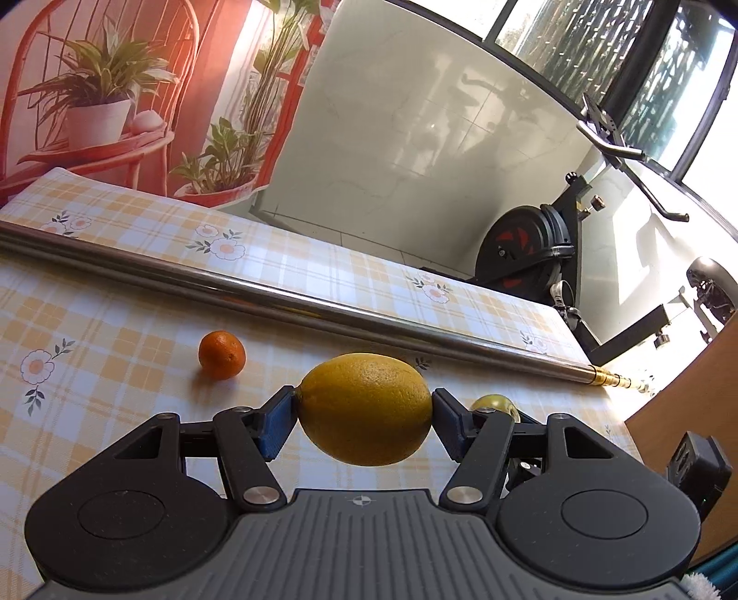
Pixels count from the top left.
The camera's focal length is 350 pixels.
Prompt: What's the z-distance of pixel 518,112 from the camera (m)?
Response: Somewhere near 1.169 metres.

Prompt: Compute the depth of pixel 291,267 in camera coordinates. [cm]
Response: I'd estimate 37.0 centimetres.

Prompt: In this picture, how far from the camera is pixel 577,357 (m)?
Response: Around 0.501 metres.

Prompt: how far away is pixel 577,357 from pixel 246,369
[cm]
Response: Close to 51.7 centimetres.

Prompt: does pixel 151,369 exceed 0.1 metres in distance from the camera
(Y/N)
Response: Y

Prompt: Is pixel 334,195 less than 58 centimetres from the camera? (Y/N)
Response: N

